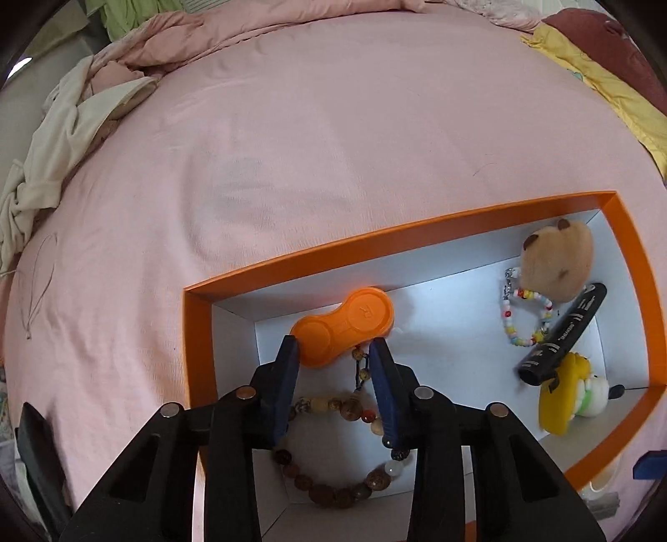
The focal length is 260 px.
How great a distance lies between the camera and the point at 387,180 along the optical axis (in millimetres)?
203

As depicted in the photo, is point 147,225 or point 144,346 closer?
point 144,346

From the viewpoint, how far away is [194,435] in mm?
65

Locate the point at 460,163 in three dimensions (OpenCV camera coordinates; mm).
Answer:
(118, -112, 197)

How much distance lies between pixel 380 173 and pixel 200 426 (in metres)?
0.218

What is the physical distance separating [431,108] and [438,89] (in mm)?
58

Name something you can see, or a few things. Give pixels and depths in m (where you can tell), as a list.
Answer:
- rumpled pink duvet (234, 37)
- bed (316, 138): 0.233 m
- bead bracelet (324, 495)
- orange box (195, 333)
- orange case (342, 325)

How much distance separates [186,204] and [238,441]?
25.9 centimetres

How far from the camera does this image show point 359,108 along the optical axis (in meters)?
0.244

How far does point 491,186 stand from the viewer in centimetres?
18.4

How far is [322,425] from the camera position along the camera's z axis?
147 millimetres

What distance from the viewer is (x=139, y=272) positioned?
22.1 cm

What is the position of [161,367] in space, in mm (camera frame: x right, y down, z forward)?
(-151, 73, 183)

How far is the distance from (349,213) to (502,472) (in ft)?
0.623

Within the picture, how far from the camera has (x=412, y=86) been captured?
247 mm

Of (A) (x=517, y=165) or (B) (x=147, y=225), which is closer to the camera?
(A) (x=517, y=165)

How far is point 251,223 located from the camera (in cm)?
21.0

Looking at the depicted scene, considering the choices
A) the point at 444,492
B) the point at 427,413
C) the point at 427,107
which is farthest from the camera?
the point at 427,107
